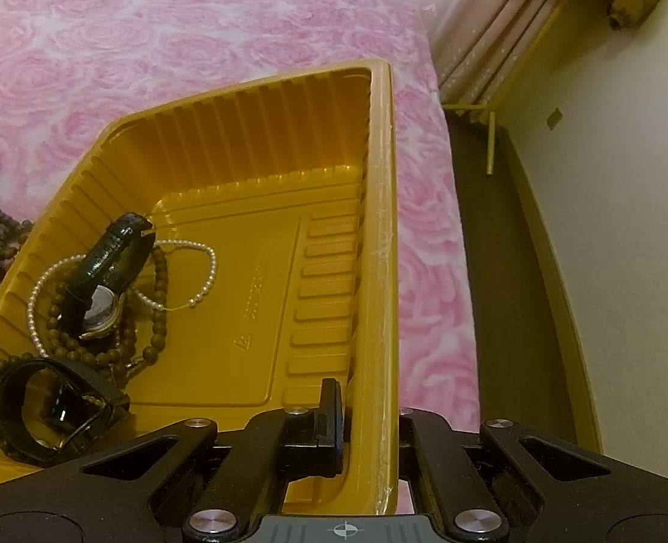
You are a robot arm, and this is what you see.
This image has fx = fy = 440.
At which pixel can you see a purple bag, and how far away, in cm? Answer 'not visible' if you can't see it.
not visible
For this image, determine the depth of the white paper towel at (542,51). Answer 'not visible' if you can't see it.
not visible
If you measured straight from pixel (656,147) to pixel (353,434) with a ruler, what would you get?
148.3 cm
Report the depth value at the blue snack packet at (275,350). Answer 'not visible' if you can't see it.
not visible
